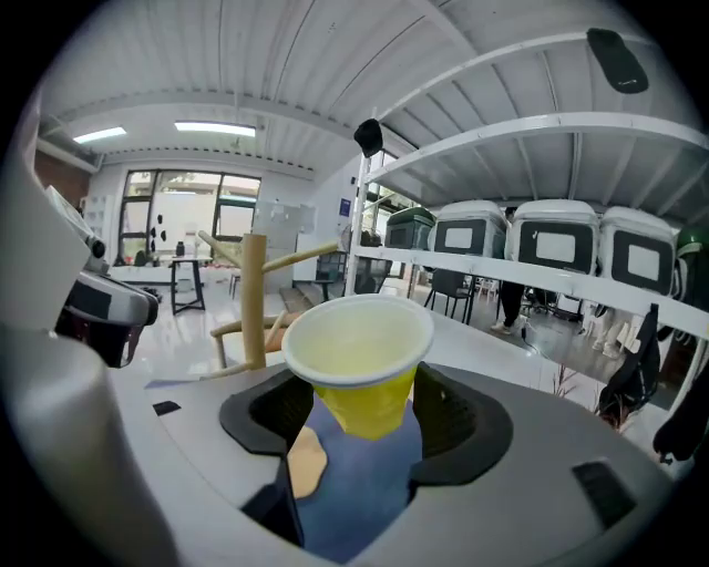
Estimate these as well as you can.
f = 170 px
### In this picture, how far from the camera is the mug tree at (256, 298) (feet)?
0.4 feet

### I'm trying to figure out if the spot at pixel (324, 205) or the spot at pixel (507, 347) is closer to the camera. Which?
the spot at pixel (507, 347)

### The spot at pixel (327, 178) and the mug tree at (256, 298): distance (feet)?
13.7 feet

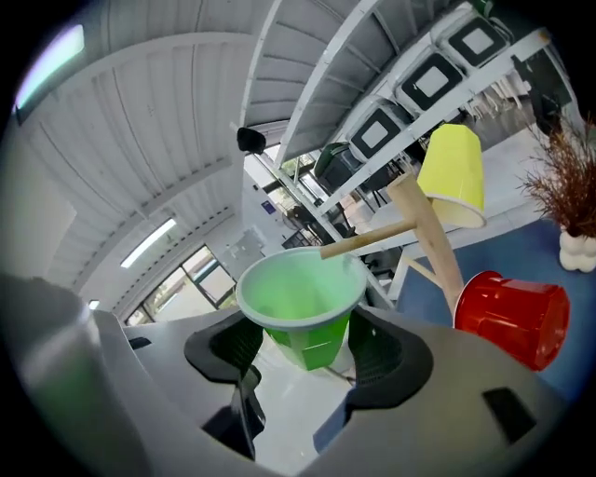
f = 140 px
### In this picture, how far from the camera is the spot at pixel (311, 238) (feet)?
14.6 feet

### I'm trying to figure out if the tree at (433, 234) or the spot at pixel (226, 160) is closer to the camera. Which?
the tree at (433, 234)

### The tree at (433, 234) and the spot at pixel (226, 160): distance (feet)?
9.4 feet

